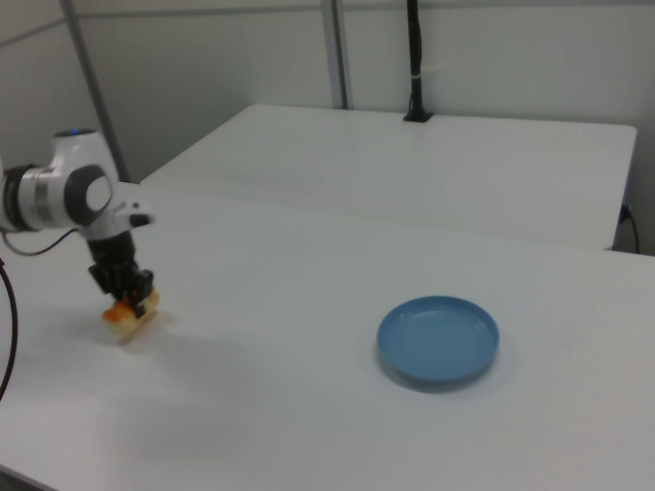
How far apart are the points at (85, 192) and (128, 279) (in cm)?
22.9
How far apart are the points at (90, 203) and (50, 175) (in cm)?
6.8
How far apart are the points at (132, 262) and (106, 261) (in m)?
0.045
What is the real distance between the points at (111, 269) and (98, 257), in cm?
5.0
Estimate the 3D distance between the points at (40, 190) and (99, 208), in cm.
8.7
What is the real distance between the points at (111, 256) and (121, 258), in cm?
1.8
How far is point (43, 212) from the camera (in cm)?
92.0
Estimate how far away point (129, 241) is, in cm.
108.8
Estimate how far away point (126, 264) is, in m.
1.090
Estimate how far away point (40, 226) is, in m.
0.944
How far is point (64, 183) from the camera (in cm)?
91.2
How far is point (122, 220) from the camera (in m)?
1.048
